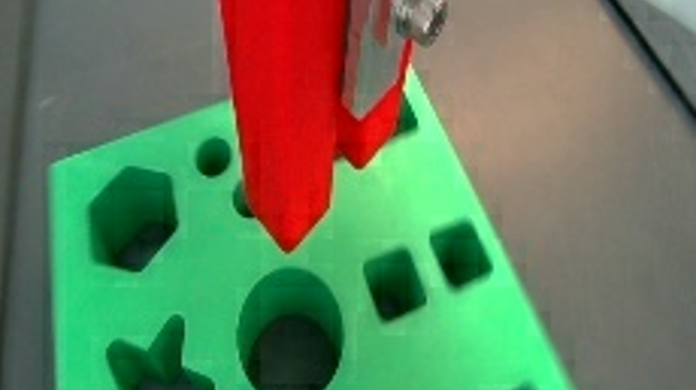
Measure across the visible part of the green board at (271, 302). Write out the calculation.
Real size: about 23.9 cm
Opposite edges: (55, 302), (525, 302)
Apparent size = 525 - 55 = 470 px
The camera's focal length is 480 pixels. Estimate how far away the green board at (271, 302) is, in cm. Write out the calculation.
Distance from the camera = focal length * real size / apparent size = 480 * 23.9 / 470 = 24.4 cm
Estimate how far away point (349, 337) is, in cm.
23.2
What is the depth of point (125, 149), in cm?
28.4
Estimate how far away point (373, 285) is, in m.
0.267
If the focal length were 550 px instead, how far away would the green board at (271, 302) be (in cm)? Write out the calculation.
Distance from the camera = focal length * real size / apparent size = 550 * 23.9 / 470 = 28.0 cm
